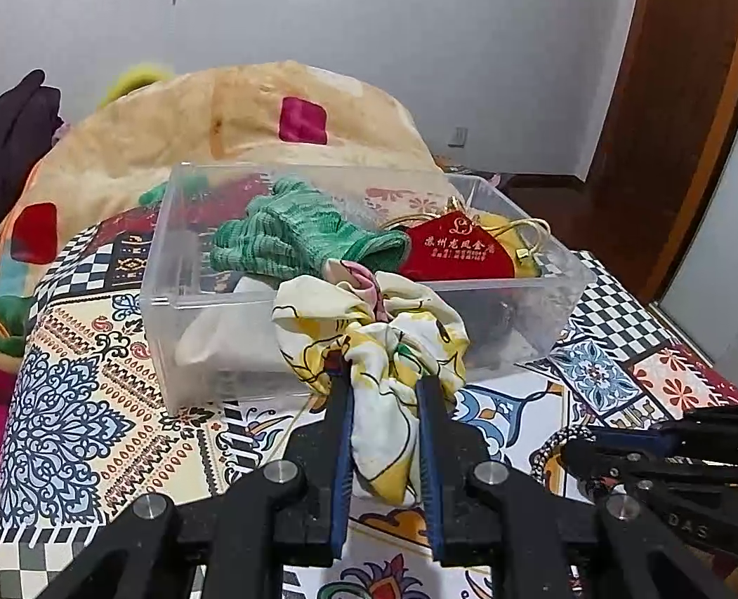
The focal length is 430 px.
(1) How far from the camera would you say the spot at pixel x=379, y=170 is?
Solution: It's roughly 34.0 centimetres from the lens.
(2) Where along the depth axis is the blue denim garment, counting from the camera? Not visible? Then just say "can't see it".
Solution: can't see it
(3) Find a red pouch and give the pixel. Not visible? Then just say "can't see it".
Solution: x=457, y=247
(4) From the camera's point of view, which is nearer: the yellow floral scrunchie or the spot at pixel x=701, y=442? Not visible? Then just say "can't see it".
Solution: The yellow floral scrunchie.
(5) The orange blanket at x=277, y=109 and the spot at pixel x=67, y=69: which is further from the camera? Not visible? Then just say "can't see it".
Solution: I'd go with the spot at pixel x=67, y=69.
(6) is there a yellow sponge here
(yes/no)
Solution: no
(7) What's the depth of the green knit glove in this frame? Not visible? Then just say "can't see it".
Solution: It's roughly 23.2 centimetres from the lens.
